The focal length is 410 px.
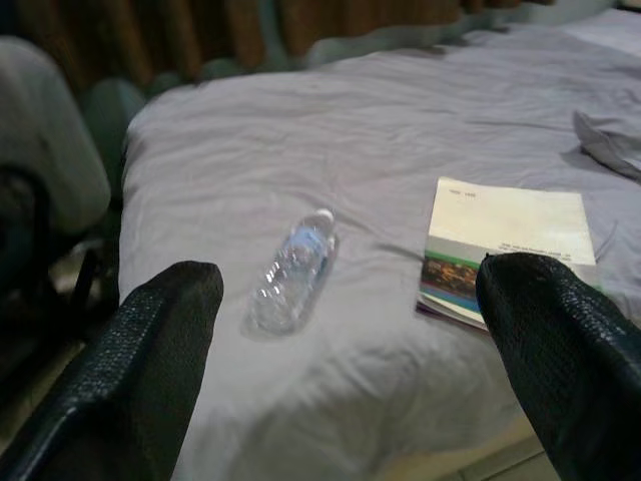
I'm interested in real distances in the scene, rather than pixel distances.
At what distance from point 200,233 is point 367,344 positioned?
312mm

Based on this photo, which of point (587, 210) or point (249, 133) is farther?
point (249, 133)

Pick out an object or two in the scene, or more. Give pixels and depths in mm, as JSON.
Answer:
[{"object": "plastic bottle", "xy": [289, 273], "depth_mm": 490}]

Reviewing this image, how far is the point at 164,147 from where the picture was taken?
875mm

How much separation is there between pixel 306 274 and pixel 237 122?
0.565 meters

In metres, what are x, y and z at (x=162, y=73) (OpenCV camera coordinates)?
(-0.436, -0.447, 1.078)

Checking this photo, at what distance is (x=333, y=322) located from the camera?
0.450 meters

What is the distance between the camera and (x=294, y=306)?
0.458 m

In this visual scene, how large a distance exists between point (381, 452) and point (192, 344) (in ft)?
1.449

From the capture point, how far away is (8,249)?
740 millimetres

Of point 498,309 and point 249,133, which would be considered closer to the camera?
point 498,309

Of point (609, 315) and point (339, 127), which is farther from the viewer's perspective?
point (339, 127)

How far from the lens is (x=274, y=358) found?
419mm

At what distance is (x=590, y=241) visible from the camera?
0.531 m

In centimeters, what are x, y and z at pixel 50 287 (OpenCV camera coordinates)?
(-61.6, 10.5, 90.0)

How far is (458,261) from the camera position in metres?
0.514

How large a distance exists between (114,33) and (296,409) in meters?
0.973

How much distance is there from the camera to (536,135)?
2.620ft
